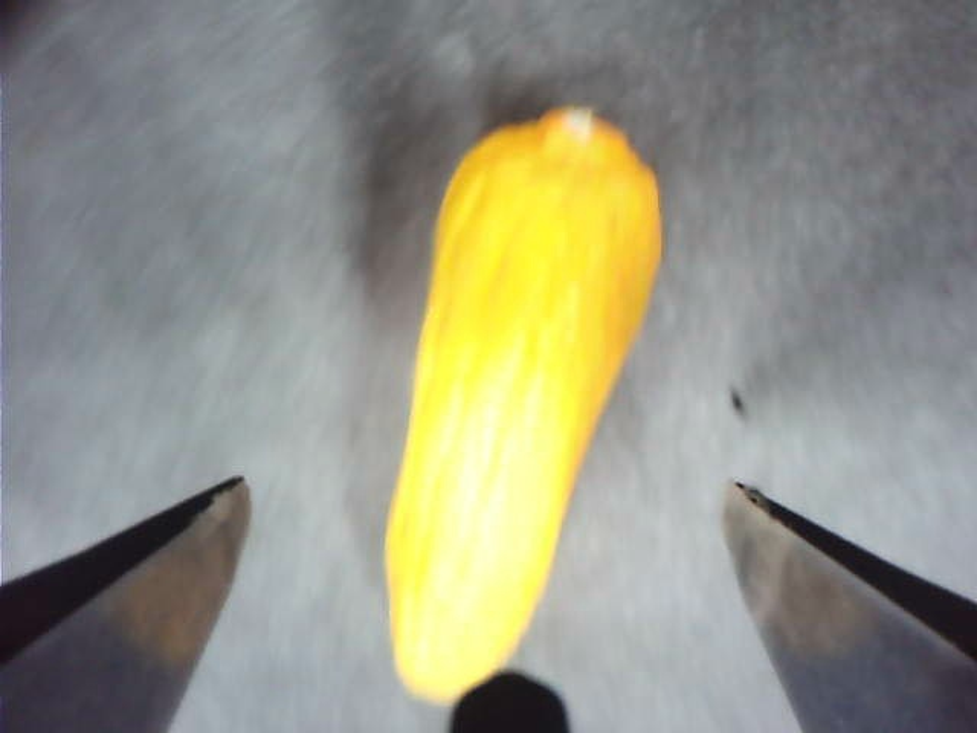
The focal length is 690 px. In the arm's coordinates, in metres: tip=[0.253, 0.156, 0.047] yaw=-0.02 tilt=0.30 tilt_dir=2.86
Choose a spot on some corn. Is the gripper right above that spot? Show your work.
Corn: pixel (519, 397)
Where the gripper would land: (500, 497)
Gap right in the picture ≈ 0.004 m
Gap up in the picture ≈ 0.022 m
Picture right, in the arm's axes = (cos(yaw), sin(yaw)) = (cos(-0.02), sin(-0.02)) = (1.000, -0.020)
Picture up, in the arm's axes = (-sin(yaw), cos(yaw)) = (0.020, 1.000)
Move = gap right × picture right + gap up × picture up = 0.004 × (1.000, -0.020) + 0.022 × (0.020, 1.000) = (0.004, 0.022) m
New position = tip + move = (0.253, 0.156) + (0.004, 0.022) = (0.257, 0.178) m
Length of the move = √(0.004² + 0.022²) = 0.022 m
Lined up (within 0.02 m)? 0.022 ≥ 0.02, so no
